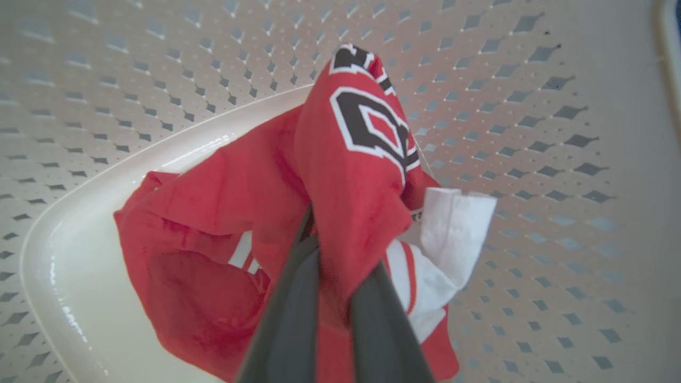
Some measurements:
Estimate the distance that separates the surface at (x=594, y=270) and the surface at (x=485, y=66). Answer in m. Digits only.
0.100
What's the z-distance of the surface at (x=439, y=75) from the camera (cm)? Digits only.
12.4
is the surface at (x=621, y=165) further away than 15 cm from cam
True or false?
False
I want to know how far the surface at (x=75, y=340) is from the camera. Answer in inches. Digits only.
5.6
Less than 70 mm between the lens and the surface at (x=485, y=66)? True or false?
False
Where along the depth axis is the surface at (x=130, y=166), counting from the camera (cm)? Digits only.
14.7
